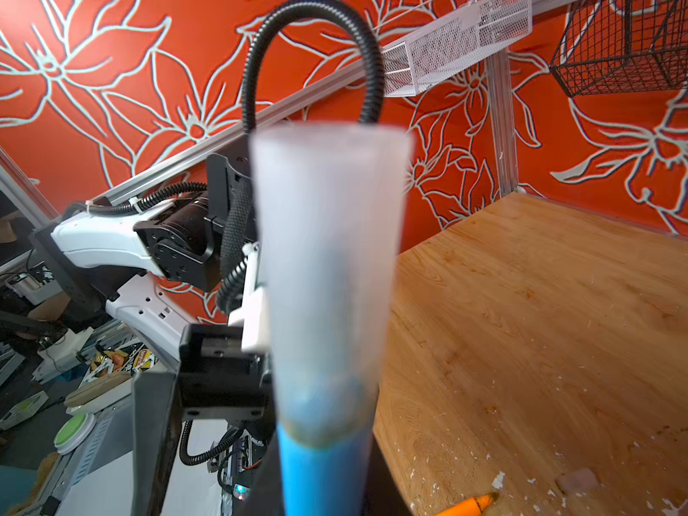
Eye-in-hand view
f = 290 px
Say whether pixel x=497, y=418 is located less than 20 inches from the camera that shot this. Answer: yes
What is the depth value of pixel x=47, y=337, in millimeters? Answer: I'd say 965 millimeters.
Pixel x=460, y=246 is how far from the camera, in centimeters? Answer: Depth: 71.9 centimeters.
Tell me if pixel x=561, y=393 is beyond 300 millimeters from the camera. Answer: yes
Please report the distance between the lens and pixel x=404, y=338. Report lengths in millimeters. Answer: That's 565 millimeters.
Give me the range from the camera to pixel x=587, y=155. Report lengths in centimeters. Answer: The camera is 63.9 centimeters from pixel x=587, y=155.
